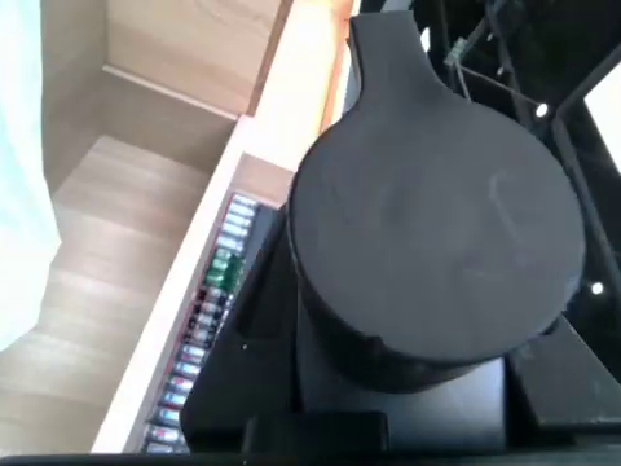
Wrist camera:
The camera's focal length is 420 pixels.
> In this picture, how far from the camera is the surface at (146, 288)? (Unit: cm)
The depth is 65.4 centimeters.
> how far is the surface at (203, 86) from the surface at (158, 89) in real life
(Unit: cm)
Looks like 7.6 centimeters.
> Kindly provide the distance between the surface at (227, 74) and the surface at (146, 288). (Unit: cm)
36.6 centimeters
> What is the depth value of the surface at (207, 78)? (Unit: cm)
Close to 70.7 centimeters.
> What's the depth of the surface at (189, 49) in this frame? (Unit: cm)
67.6 centimeters from the camera.
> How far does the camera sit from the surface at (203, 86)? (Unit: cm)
The depth is 71.7 centimeters.
